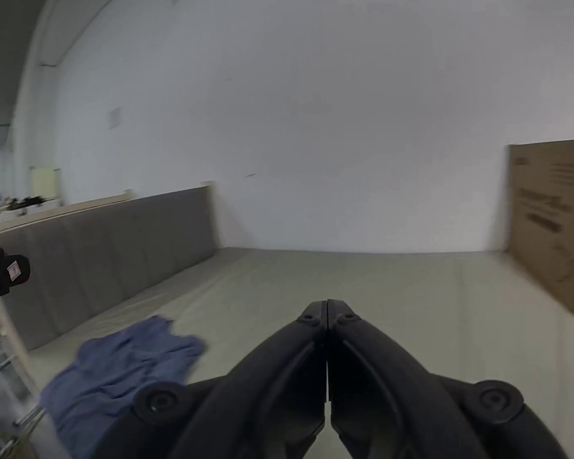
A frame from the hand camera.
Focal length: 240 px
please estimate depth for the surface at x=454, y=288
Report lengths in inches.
25.0
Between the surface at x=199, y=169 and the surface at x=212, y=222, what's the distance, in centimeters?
32.7
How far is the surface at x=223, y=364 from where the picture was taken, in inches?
19.2
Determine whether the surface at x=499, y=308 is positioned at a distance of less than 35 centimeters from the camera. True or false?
false
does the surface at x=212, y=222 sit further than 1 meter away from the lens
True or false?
true
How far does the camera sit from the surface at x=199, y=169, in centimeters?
132.7
